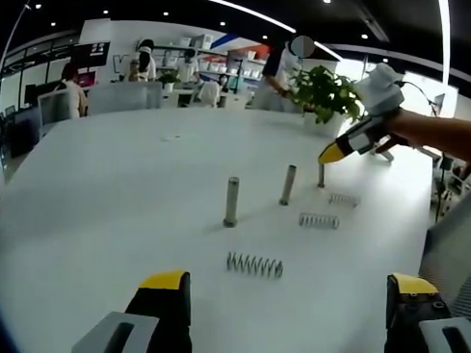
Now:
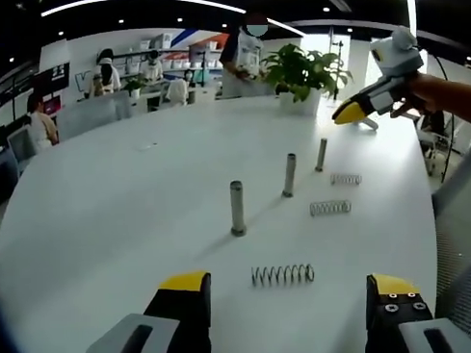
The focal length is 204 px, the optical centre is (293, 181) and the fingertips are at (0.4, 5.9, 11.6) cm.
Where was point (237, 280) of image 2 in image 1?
[217, 263]
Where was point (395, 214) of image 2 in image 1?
[382, 239]
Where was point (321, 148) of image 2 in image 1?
[320, 167]
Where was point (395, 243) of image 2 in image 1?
[373, 264]
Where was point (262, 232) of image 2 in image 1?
[251, 228]
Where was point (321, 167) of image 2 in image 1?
[322, 184]
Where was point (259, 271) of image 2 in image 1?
[235, 256]
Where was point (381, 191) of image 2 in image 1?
[375, 216]
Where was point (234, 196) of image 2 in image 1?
[230, 190]
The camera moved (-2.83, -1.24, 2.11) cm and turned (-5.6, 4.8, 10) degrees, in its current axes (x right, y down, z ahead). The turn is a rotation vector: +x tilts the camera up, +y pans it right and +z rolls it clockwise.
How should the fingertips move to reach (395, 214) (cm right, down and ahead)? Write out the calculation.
In image 1: (382, 239)
Lens distortion: significant, but it mostly cancels in the depth
With the camera's turn undone = (382, 239) rotated by (5.6, -4.8, -10) degrees = (367, 203)
Parallax in x = 367 - 395 = -28 px
Pixels from centre = 367 - 293 = 74 px
Depth = (focal length * move right - pixels from centre * move ahead) / parallax = (204 * (-2.83) - 74 * 2.11) / (-28) = (-577.32 - 156.14) / (-28) = -733.46 / (-28) = 26.2 cm
Right of the camera ≈ 14.6 cm
Down from the camera ≈ 4.7 cm
From the fingertips = (right, down, depth) - fingertips = (14.6, 4.7, 26.2) - (0.4, 5.9, 11.6) = (14.2, -1.2, 14.6) cm
If I closed now, would that point be between the fingertips? no
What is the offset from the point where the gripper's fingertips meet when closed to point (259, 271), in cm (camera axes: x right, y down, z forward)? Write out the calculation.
In image 1: (235, 256)
Lens distortion: small
With the camera's turn undone = (235, 256) rotated by (5.6, -4.8, -10) degrees = (231, 246)
Parallax in x = 231 - 259 = -28 px
Pixels from centre = 231 - 293 = -62 px
Depth = (focal length * move right - pixels from centre * move ahead) / parallax = (204 * (-2.83) - (-62) * 2.11) / (-28) = (-577.32 - (-130.82)) / (-28) = -446.5 / (-28) = 15.9 cm
Right of the camera ≈ -2.8 cm
Down from the camera ≈ 7.6 cm
From the fingertips = (right, down, depth) - fingertips = (-2.8, 7.6, 15.9) - (0.4, 5.9, 11.6) = (-3.2, 1.7, 4.3) cm
If I closed now, would that point be between the fingertips? no
